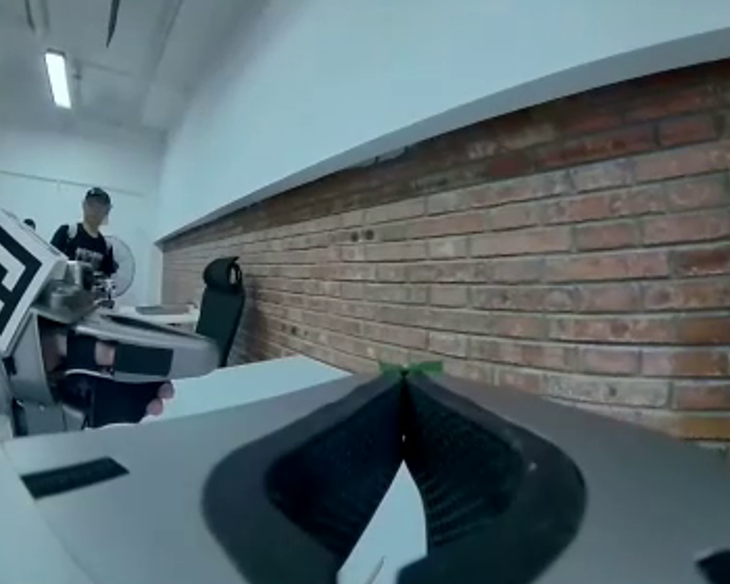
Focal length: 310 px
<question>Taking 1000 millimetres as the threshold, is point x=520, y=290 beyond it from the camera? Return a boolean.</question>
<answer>False</answer>
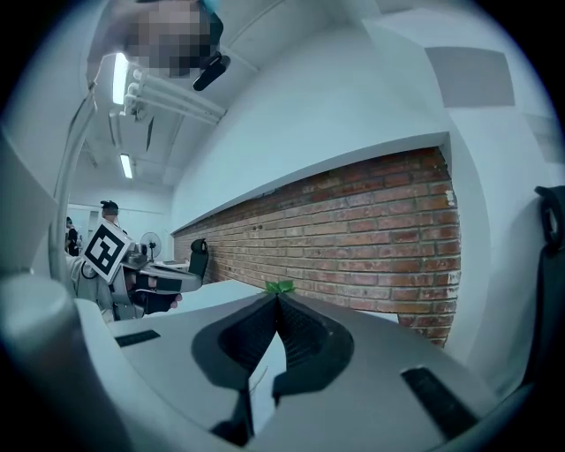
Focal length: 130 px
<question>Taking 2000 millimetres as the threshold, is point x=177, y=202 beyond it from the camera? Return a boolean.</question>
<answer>True</answer>
